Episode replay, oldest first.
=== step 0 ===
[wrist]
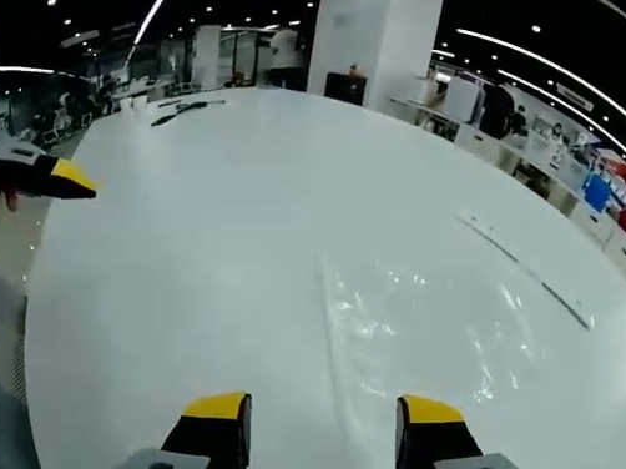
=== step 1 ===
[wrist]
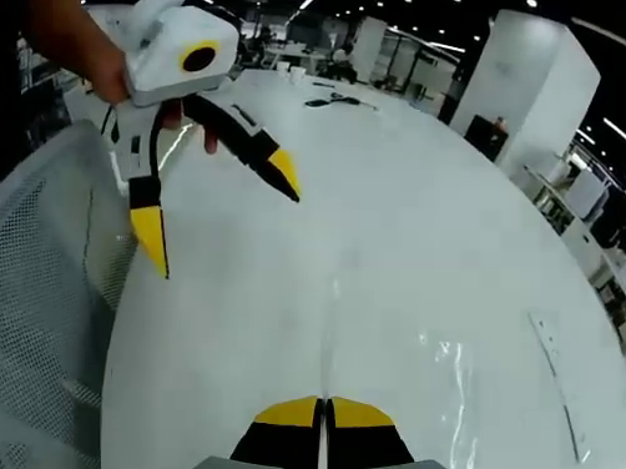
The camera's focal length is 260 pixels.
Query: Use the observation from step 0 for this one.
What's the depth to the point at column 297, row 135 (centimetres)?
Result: 59.1 cm.
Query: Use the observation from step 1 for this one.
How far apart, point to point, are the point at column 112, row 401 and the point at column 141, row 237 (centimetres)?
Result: 14.4 cm.
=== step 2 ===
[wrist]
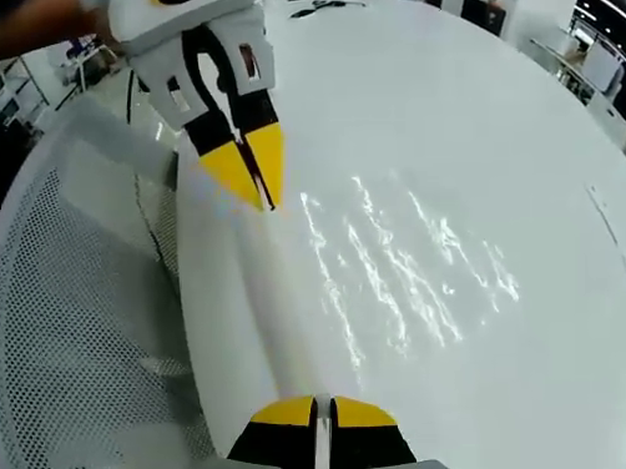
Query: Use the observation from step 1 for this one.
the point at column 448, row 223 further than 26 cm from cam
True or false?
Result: True.
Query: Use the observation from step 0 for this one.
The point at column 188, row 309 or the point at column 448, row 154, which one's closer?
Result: The point at column 188, row 309.
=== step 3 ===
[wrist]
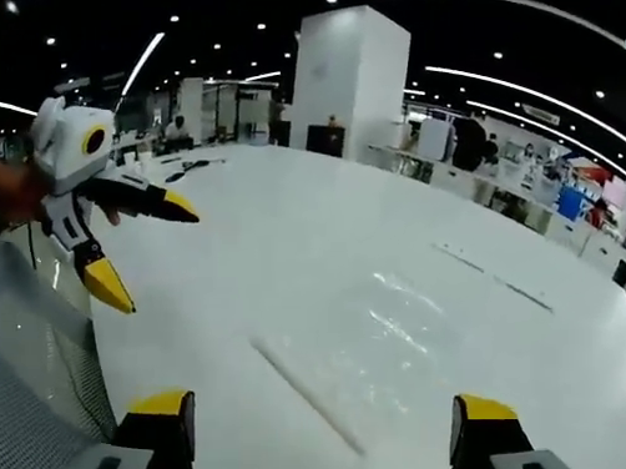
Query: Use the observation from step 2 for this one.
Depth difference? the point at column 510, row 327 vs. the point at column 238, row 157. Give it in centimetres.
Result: 3.9 cm.
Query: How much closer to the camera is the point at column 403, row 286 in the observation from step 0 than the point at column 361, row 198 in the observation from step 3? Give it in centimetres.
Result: 50.3 cm.
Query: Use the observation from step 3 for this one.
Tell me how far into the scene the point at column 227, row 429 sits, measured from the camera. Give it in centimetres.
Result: 16.0 cm.
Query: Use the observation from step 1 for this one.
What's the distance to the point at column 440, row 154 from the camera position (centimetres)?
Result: 78.1 cm.
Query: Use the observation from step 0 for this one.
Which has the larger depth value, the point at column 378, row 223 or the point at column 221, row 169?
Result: The point at column 221, row 169.
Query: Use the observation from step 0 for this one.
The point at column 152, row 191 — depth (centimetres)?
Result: 33.7 cm.
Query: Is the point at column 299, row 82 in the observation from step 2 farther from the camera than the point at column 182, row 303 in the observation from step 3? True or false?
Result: True.
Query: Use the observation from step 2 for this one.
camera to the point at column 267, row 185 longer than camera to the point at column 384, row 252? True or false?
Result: False.
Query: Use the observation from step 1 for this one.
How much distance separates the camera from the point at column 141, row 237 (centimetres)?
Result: 14.3 cm.
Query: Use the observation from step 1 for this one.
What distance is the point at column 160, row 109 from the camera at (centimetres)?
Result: 15.7 cm.
